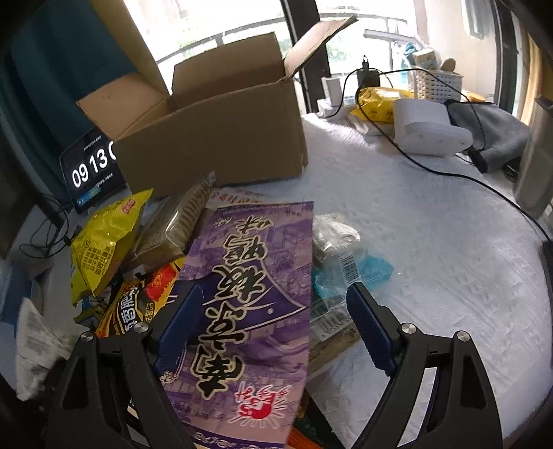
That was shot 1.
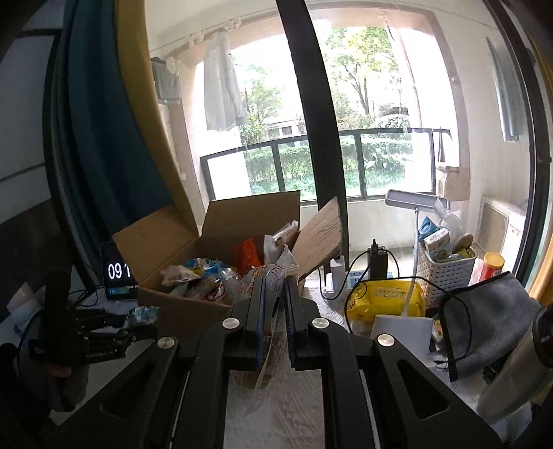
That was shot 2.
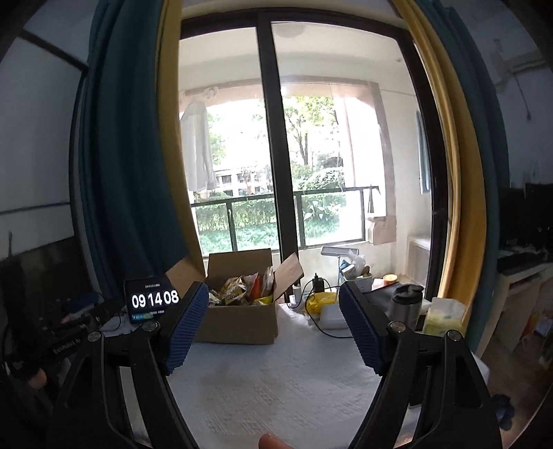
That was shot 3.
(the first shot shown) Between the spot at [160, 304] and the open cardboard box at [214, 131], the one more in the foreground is the spot at [160, 304].
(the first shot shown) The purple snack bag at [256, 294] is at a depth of 122 mm.
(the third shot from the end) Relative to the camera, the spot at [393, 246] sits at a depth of 181 mm.
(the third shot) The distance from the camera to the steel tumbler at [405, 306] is 405 mm.
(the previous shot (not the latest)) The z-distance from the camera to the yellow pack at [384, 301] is 293 mm.
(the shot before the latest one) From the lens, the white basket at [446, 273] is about 255 mm away.
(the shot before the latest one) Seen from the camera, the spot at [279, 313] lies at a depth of 124 mm.
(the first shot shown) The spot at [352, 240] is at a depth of 150 mm.
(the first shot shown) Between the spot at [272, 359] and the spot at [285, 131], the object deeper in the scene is the spot at [285, 131].
